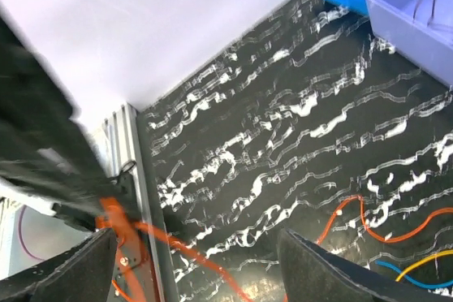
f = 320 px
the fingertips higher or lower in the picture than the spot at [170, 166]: Lower.
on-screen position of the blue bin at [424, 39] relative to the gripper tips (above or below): Above.
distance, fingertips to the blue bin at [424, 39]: 36.4 cm.
